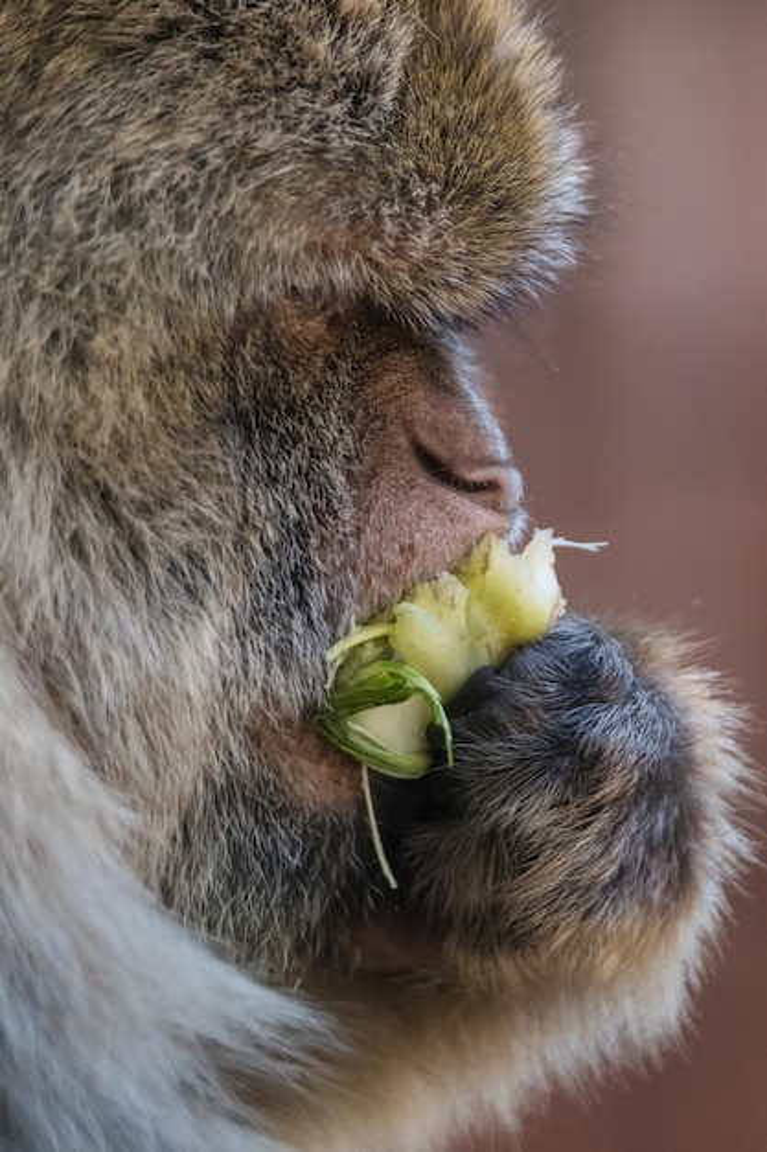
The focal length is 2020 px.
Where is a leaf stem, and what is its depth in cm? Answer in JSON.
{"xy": [377, 832], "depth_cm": 35.2}
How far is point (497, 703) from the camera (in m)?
0.356
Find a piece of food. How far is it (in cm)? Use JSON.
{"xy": [433, 657], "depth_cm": 34.7}
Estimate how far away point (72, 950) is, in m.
0.303
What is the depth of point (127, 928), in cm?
31.4
